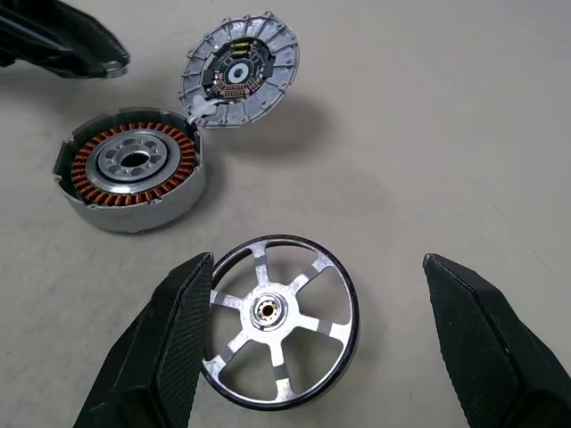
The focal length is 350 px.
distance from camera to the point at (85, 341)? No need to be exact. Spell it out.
fifteen centimetres
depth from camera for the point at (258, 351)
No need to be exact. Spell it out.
fifteen centimetres
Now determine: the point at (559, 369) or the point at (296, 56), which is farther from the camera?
the point at (296, 56)
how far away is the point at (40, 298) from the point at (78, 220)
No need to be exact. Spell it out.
five centimetres
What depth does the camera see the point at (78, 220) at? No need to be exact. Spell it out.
twenty centimetres
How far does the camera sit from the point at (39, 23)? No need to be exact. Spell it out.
nineteen centimetres
